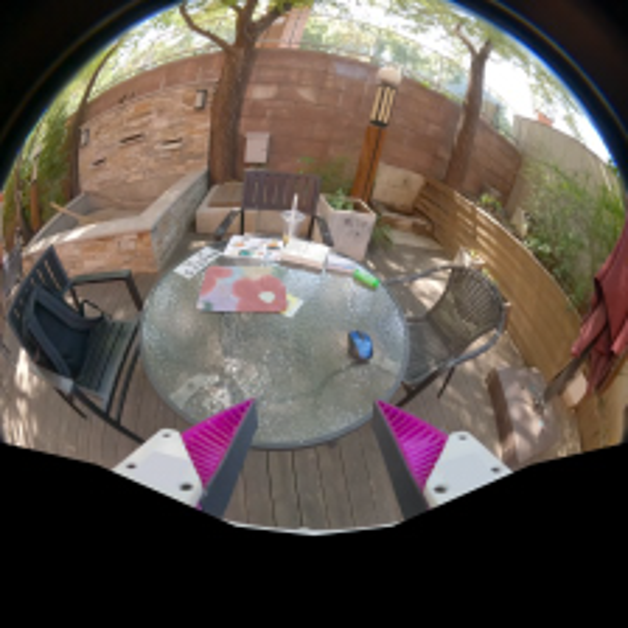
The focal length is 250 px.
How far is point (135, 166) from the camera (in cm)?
230.7
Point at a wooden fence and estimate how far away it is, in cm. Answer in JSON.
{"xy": [520, 267], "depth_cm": 176.4}
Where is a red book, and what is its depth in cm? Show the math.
Position in the image: (248, 287)
Endpoints: (203, 288), (285, 291)
Size in pixels = sqrt((285 - 203)^2 + (291 - 288)^2) = 82 px
Physical size: about 24.4 cm
Distance = focal length * physical size / size in pixels = 250 * 24.4 / 82 = 74.4 cm
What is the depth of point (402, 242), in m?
2.905
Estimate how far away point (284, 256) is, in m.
0.830
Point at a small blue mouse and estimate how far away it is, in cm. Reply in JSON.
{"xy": [360, 349], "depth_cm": 58.2}
